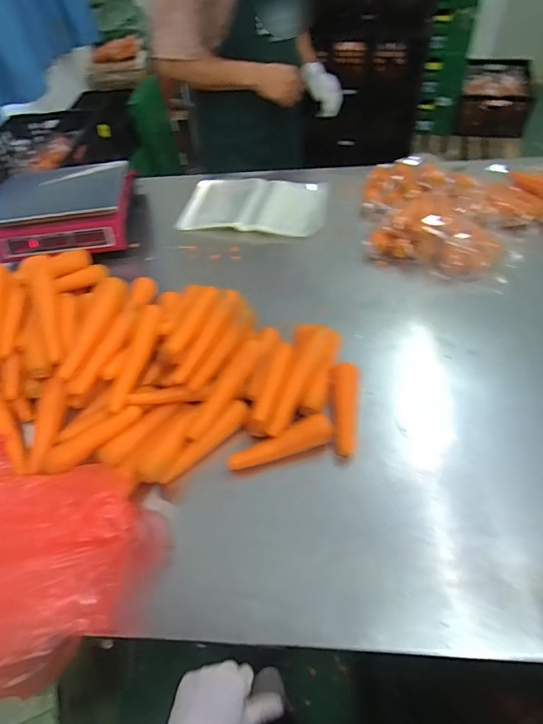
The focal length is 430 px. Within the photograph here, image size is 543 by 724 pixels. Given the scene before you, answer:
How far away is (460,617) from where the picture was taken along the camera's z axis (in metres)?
0.507

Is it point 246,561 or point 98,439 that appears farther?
point 98,439

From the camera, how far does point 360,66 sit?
1.610m

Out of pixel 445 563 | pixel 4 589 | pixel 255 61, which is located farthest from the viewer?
pixel 255 61

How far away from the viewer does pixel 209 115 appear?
119.3 cm

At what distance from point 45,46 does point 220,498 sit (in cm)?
220.0

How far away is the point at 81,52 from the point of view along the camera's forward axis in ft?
7.056

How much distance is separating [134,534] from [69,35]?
7.745ft

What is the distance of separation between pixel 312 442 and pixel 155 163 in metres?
2.150

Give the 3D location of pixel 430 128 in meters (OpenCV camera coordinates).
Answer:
(0.780, -1.147, 2.123)

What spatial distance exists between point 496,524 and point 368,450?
0.189 m

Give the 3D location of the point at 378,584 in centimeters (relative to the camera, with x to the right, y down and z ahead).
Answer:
(13.5, 28.1, 54.5)

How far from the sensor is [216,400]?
0.666 metres

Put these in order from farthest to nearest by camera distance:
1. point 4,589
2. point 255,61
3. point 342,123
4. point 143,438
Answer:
1. point 342,123
2. point 255,61
3. point 143,438
4. point 4,589

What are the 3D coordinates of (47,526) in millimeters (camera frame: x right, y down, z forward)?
(-263, 194, 508)

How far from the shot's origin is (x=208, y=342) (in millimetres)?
653

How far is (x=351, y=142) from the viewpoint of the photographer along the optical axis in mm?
1737

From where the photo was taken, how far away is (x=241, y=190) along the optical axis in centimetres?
107.1

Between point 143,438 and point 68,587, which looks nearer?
point 68,587

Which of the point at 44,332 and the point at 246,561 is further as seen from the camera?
the point at 44,332

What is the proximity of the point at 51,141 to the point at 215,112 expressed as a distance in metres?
0.849

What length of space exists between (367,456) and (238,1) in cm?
108.6

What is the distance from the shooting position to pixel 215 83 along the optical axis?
1.100 metres
